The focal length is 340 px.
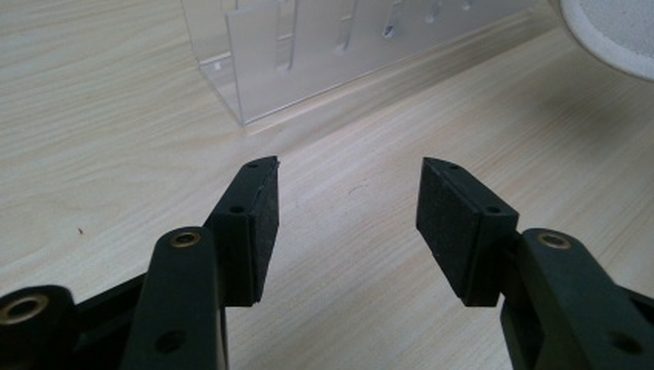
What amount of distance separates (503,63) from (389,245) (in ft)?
0.62

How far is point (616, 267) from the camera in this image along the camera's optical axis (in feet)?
0.55

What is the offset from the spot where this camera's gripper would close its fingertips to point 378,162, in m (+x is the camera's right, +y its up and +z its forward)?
(0.020, 0.015, 0.081)

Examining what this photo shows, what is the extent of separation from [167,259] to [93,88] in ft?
0.63

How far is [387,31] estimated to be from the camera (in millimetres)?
210

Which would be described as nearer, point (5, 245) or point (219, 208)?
point (219, 208)

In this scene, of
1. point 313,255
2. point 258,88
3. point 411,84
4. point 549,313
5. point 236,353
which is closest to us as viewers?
point 549,313

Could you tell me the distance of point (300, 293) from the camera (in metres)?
0.15

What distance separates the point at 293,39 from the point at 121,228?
12.5 cm

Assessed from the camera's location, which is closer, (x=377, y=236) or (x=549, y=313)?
(x=549, y=313)

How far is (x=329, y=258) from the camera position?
0.518 feet

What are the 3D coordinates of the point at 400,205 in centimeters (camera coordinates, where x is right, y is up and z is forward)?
(3.9, -1.1, 17.8)

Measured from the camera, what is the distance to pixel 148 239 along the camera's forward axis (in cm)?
15.5

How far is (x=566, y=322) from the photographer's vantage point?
5.1 centimetres

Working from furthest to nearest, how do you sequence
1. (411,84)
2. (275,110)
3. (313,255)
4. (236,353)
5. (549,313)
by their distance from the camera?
(411,84) → (275,110) → (313,255) → (236,353) → (549,313)

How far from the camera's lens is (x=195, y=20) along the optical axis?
20.2 centimetres

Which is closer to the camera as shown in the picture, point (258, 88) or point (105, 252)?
point (105, 252)

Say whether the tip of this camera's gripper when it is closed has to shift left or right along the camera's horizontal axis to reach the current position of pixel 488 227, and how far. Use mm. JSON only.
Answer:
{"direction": "right", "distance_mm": 27}

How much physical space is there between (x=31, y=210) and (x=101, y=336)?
0.454 ft

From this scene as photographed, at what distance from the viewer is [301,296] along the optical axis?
0.15 meters

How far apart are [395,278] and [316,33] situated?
13.1 centimetres

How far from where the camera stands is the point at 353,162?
0.627ft

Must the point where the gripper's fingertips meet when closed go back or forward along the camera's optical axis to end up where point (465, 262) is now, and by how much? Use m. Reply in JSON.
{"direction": "back", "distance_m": 0.030}

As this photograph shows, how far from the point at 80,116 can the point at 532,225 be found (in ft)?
0.85

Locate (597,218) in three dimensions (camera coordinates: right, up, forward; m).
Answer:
(0.151, -0.018, 0.185)

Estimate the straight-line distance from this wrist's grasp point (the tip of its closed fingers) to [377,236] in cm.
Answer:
6.2

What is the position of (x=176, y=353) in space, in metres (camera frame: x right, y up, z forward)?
(-0.021, -0.024, 0.047)
